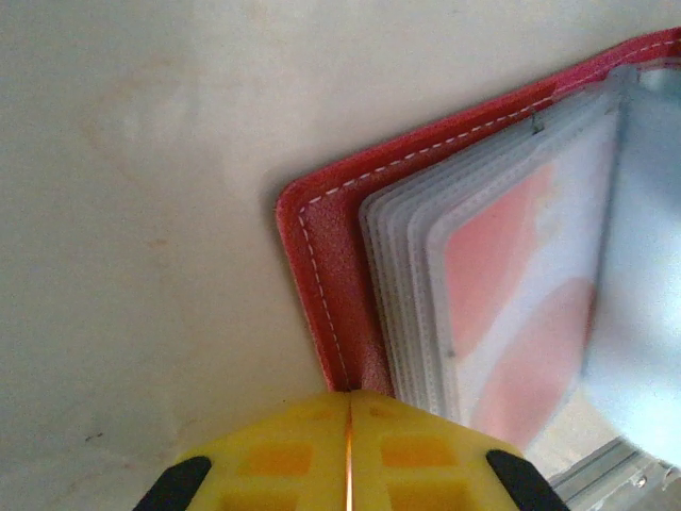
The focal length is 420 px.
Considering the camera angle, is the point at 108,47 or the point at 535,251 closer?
the point at 108,47

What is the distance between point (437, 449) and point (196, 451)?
39 millimetres

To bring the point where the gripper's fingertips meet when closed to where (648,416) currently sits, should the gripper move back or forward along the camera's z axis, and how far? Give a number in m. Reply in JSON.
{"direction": "forward", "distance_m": 0.026}

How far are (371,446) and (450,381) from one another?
20 mm

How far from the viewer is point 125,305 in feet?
0.193

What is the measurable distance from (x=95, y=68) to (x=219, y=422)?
6.0 cm

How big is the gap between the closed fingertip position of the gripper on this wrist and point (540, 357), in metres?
0.045

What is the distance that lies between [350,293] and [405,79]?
0.118 ft

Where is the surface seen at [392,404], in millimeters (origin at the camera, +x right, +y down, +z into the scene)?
(10, 29, 82)

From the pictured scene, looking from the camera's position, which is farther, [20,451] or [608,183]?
[608,183]

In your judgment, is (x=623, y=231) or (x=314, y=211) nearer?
(x=314, y=211)

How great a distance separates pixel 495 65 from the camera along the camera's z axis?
0.074 meters

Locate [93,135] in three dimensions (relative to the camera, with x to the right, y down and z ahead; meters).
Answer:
(-0.029, -0.014, 0.048)

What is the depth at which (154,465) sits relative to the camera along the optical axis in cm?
7.4

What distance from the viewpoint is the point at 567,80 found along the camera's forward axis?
0.081 m

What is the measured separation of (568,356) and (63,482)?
11.0 cm

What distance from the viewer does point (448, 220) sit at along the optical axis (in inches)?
2.41

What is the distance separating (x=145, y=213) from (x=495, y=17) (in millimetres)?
64

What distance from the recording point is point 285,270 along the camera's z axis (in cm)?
7.0

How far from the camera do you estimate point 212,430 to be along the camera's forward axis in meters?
0.077

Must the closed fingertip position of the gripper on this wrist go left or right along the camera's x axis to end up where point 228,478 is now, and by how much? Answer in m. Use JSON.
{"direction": "left", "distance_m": 0.017}

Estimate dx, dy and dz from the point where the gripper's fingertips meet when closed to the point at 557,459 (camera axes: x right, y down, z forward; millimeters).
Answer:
(98, 60, 98)

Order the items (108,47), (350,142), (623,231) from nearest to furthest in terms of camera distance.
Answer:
(108,47) → (350,142) → (623,231)

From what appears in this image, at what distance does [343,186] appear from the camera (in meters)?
0.065

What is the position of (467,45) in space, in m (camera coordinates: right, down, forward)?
(0.021, -0.035, 0.070)

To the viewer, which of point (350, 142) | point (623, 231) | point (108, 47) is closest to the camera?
point (108, 47)

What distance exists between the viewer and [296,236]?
0.214 ft
